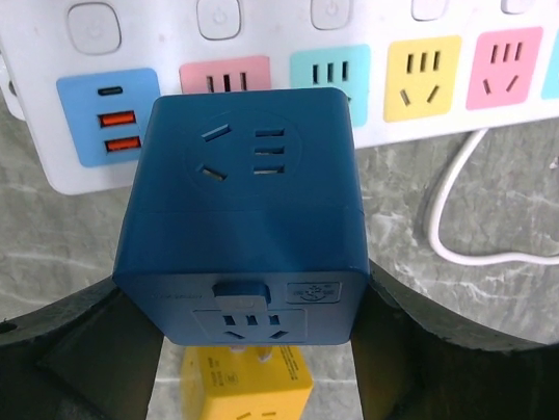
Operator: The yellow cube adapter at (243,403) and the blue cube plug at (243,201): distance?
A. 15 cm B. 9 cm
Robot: A
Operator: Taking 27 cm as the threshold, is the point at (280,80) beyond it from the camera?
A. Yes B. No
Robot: B
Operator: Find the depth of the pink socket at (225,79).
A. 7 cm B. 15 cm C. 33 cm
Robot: B
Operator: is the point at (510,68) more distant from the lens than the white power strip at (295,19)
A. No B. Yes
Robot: B
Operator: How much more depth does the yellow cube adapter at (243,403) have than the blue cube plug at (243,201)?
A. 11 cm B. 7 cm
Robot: A
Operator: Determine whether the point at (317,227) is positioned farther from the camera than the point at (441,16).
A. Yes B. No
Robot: B
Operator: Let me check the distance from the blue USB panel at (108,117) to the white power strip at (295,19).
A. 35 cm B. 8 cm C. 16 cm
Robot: B
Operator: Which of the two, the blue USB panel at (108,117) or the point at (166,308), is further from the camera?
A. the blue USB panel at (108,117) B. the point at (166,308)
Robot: A
